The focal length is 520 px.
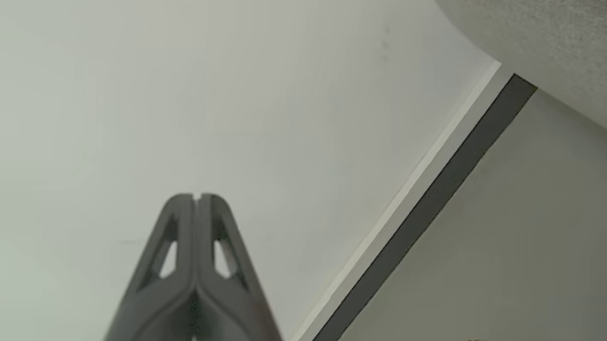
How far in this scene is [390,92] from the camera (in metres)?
0.645

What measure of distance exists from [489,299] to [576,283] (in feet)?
0.346

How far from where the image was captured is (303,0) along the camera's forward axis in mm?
563

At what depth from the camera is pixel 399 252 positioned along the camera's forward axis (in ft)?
2.489

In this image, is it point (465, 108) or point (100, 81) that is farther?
point (465, 108)

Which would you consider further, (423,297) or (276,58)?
(423,297)

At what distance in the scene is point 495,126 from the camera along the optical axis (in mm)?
696

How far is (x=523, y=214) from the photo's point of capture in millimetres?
664

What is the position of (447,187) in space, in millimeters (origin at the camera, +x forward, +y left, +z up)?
(723, -182, -23)

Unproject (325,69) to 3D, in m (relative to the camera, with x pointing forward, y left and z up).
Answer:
(0.608, -0.022, 0.115)

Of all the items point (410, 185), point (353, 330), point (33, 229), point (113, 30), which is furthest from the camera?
point (353, 330)

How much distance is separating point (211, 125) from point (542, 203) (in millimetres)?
391

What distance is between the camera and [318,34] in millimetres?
585

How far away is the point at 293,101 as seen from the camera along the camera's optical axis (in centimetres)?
61.7

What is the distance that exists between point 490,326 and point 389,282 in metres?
0.186

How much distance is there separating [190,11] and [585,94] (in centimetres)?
37.4

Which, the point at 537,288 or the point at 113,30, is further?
the point at 537,288

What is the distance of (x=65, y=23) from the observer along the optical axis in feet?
1.661

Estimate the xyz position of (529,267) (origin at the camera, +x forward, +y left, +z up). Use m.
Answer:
(0.632, -0.248, -0.109)

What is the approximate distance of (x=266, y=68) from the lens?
58.8 cm

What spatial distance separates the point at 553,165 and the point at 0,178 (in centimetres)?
64.9

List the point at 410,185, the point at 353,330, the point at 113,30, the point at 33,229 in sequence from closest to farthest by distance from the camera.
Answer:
the point at 113,30, the point at 33,229, the point at 410,185, the point at 353,330

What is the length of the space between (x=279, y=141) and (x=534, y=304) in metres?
0.332
